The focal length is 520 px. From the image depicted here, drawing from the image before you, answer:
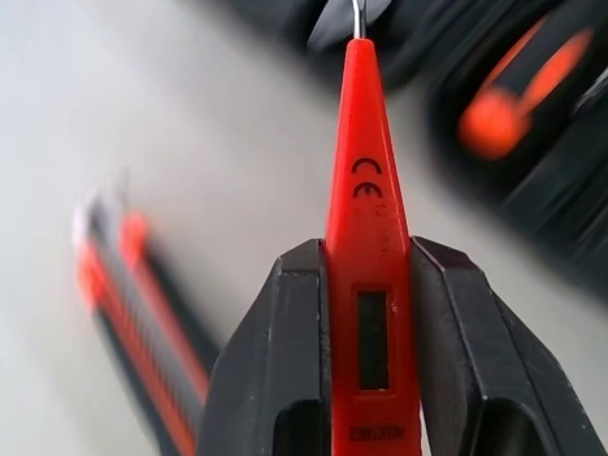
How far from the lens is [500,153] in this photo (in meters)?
0.170

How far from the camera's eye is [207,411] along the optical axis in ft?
0.198

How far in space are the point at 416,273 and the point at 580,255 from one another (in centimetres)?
9.3

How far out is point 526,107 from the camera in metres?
0.166

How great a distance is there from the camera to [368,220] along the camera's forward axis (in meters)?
0.093

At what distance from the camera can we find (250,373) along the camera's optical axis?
6.3 cm

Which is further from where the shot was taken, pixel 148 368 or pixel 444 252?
pixel 148 368

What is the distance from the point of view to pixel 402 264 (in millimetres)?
90

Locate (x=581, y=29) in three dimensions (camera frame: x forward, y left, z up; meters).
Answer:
(0.173, -0.095, 0.069)

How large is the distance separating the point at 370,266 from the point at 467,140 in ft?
0.333

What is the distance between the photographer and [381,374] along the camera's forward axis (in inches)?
3.32

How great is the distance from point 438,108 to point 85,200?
0.461 feet

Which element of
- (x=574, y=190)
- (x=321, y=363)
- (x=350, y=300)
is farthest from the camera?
(x=574, y=190)

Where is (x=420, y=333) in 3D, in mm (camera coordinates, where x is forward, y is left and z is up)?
(84, -19, -17)

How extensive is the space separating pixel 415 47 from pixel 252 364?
14.9cm

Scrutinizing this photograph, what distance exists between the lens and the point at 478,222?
0.182m

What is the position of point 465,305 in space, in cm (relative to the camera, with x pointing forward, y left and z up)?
(7.0, -2.2, -1.1)

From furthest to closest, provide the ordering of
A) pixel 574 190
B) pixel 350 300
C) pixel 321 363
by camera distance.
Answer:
pixel 574 190, pixel 350 300, pixel 321 363

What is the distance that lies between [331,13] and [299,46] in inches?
0.74

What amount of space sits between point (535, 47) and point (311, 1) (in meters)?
0.083

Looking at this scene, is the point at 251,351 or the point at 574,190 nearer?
the point at 251,351

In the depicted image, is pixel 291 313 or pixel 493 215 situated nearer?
pixel 291 313

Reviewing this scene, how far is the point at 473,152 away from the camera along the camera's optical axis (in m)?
0.172
